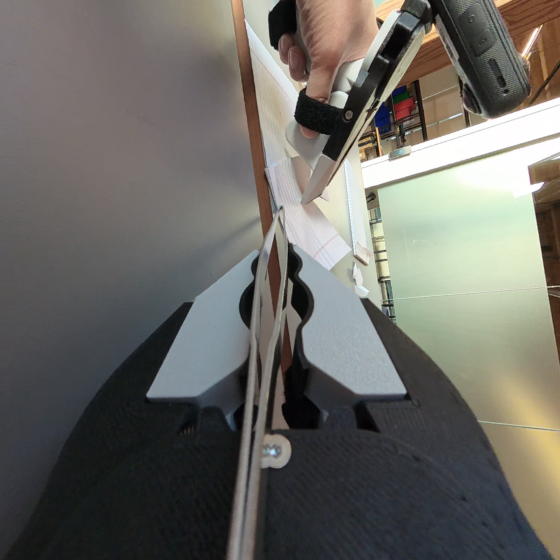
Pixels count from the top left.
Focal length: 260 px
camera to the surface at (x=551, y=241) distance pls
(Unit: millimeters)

That's 3890 mm.

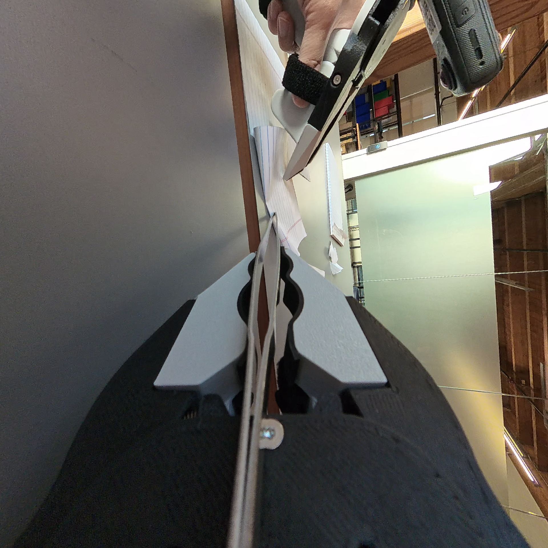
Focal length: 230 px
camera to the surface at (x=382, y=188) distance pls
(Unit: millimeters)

That's 1980 mm.

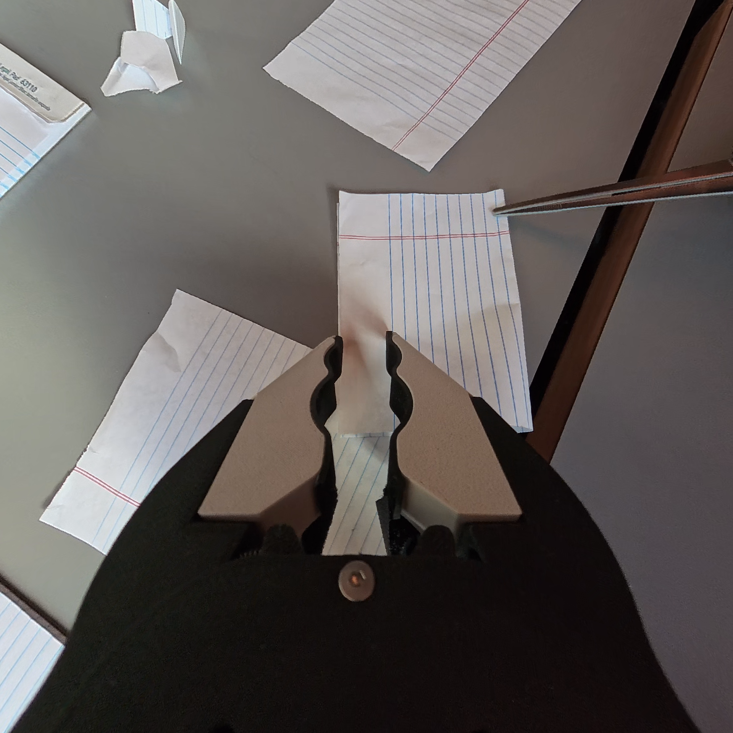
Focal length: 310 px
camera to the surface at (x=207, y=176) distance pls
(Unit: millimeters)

That's 180 mm.

